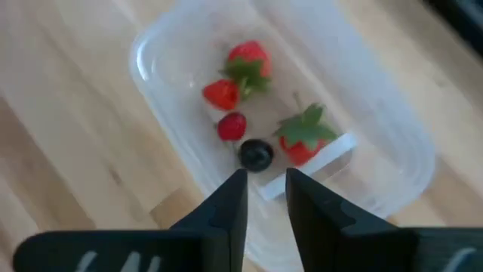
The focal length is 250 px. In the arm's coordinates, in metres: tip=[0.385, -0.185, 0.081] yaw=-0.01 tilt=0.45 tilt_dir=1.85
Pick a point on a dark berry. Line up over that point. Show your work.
Dark berry: pixel (256, 154)
Going straight down, the gripper lands at: (273, 168)
Gap right in the image ≈ -0.012 m
Gap up in the image ≈ 0.011 m
Image right, in the arm's axes = (cos(yaw), sin(yaw)) = (cos(-0.01), sin(-0.01)) = (1.000, -0.010)
Image up, in the arm's axes = (-sin(yaw), cos(yaw)) = (0.010, 1.000)
Move = gap right × image right + gap up × image up = -0.012 × (1.000, -0.010) + 0.011 × (0.010, 1.000) = (-0.012, 0.011) m
New position = tip + move = (0.385, -0.185) + (-0.012, 0.011) = (0.373, -0.174) m
Length of the move = √((-0.012)² + 0.011²) = 0.016 m
Lined up before the move (within 0.02 m)? 0.016 < 0.02, so yes
